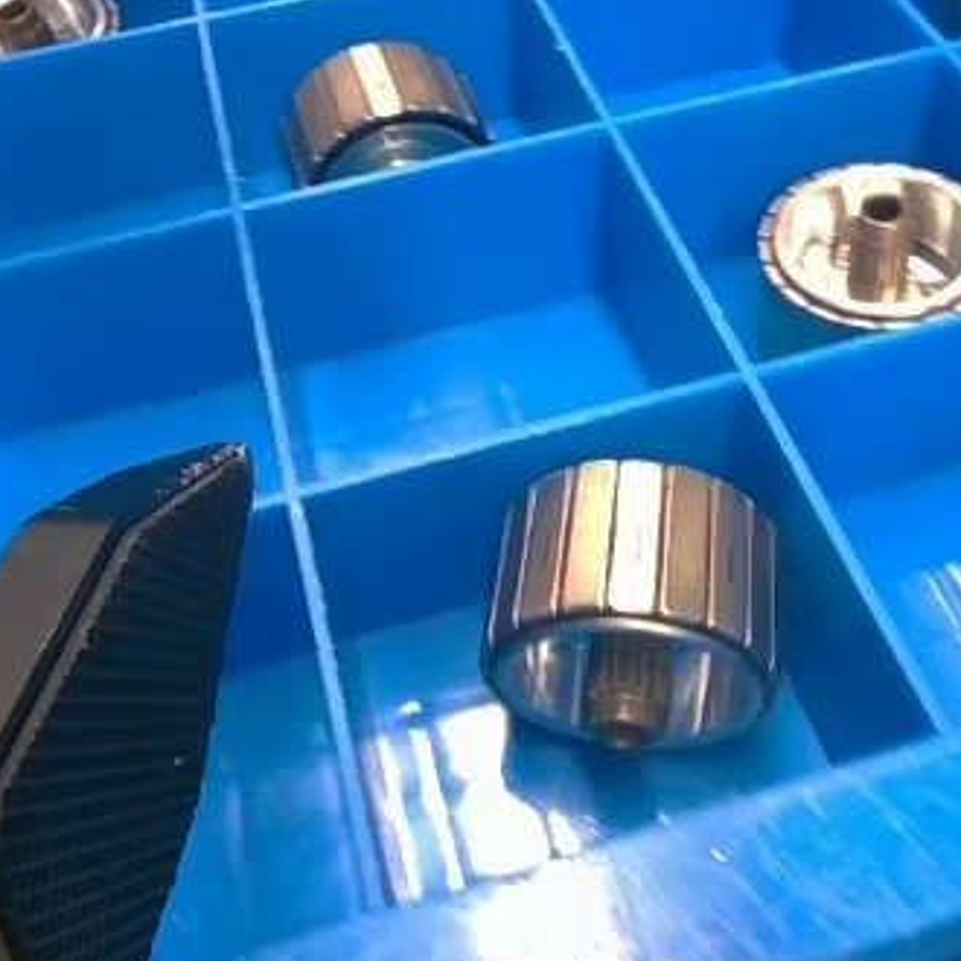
From this photo, how wide is the ribbed roller? (Unit: mm) Leave out the unit. -> 33
Looking at this photo, what's the depth of the ribbed roller? (Unit: mm) Leave out the unit. -> 124
